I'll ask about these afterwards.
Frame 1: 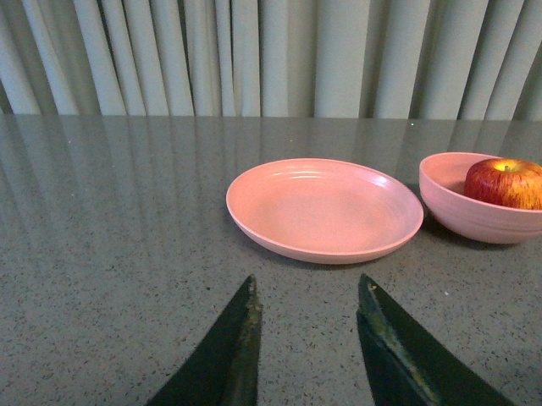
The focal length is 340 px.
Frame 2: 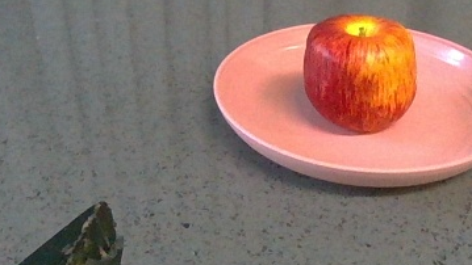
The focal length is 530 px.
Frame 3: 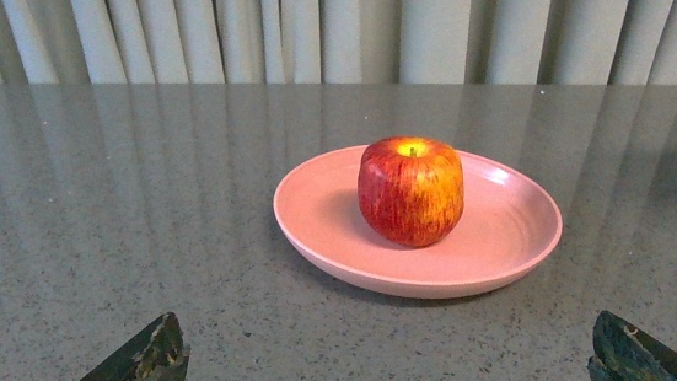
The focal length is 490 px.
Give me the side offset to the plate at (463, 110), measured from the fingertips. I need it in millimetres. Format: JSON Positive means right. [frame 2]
{"right_mm": 117}
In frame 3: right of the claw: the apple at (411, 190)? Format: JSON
{"estimate": true}
